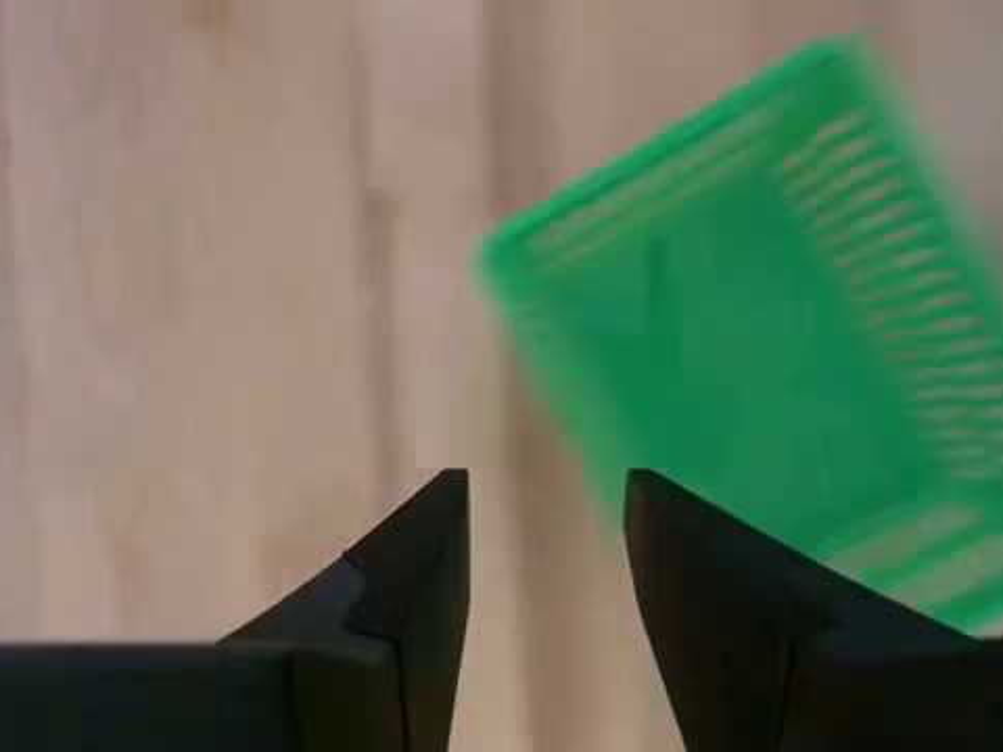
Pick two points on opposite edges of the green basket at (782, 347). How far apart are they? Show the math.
Physical size: about 13.0 cm
Opposite edges: (609, 512), (1000, 287)
Size in pixels = sqrt((1000 - 609)^2 + (512 - 287)^2) = 451 px
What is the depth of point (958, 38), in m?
0.22
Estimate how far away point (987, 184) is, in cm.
21.7
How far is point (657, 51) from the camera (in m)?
0.23
